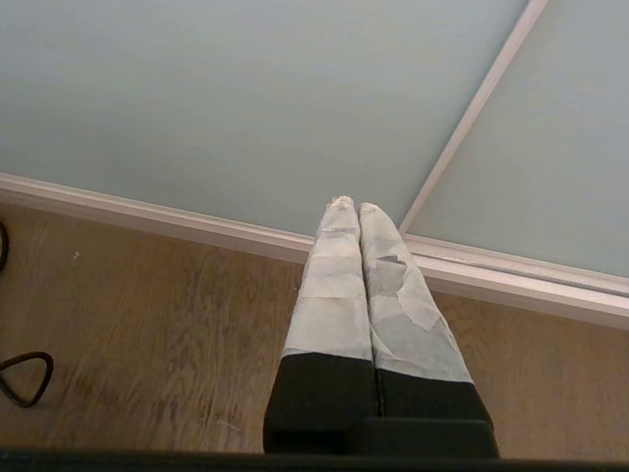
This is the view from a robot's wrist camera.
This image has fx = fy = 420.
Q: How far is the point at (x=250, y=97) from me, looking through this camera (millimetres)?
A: It's about 409 millimetres away.
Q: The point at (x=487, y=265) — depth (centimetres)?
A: 62.3 centimetres or so.
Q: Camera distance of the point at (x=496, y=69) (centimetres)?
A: Around 32.6 centimetres.
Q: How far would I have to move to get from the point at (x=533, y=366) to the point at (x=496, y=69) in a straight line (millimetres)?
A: It comes to 538 millimetres.
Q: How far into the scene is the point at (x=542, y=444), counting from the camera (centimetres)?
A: It's about 62.8 centimetres away.
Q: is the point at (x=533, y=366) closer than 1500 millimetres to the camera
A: Yes.
